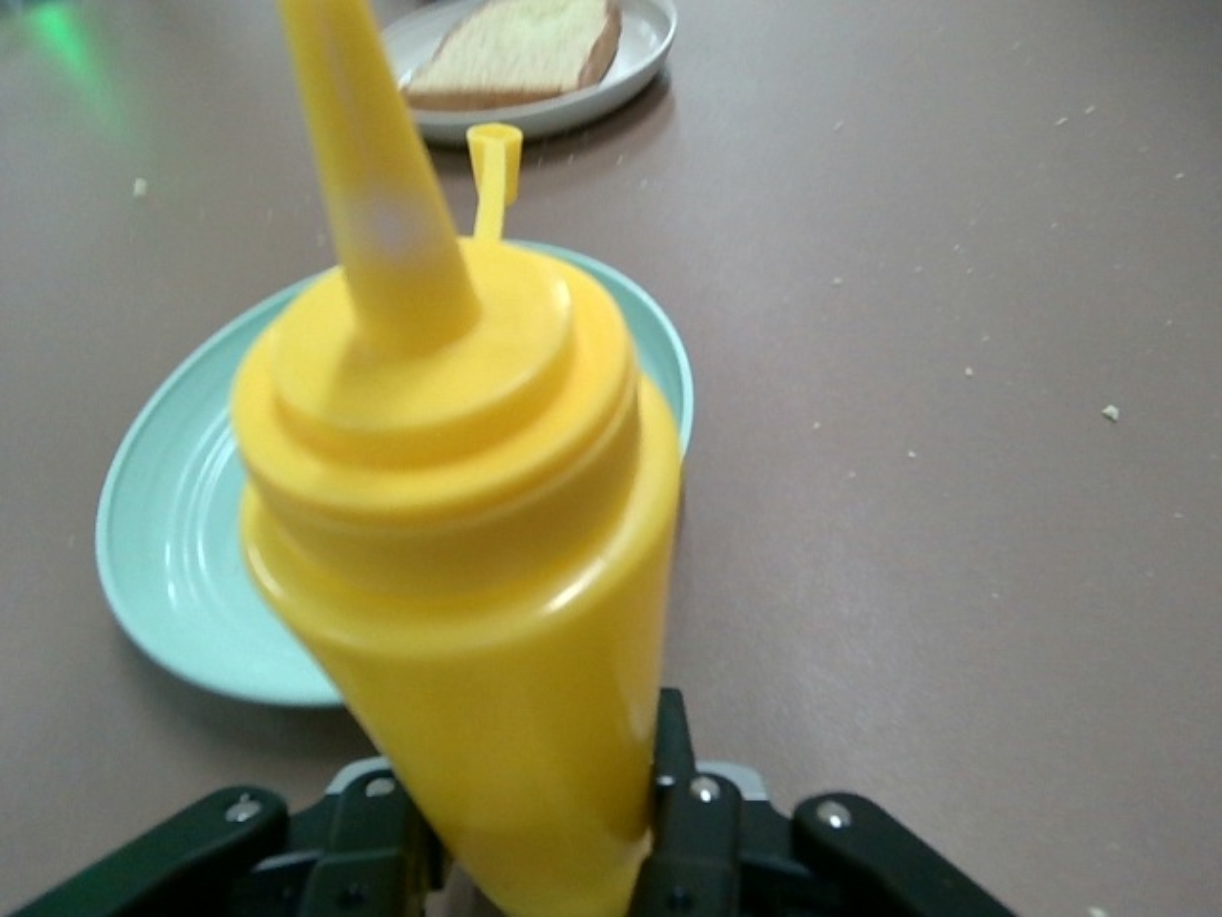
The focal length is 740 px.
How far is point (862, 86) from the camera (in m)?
0.403
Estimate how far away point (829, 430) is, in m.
0.254
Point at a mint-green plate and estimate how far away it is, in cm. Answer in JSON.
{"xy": [184, 600], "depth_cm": 22.6}
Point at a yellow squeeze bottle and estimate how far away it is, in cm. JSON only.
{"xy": [461, 444], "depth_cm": 6.6}
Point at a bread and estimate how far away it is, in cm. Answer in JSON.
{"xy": [520, 52], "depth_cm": 44.9}
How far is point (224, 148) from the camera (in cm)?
46.7
